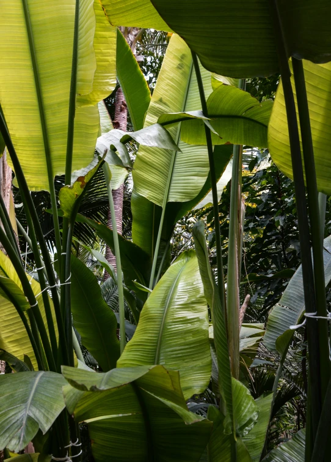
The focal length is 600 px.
**Question:** Next, the distance between the large green banana leaf @ (171, 164) and the thin green stem @ (213, 185). (in m)
**Answer:** Around 1.34m.

**Question:** What's the camera depth reading for pixel (204, 347) in m?
**Answer:** Around 3.02m.

**Question:** What's the depth of the thin green stem @ (213, 185) in this frame in m?
**Answer:** Around 2.86m.

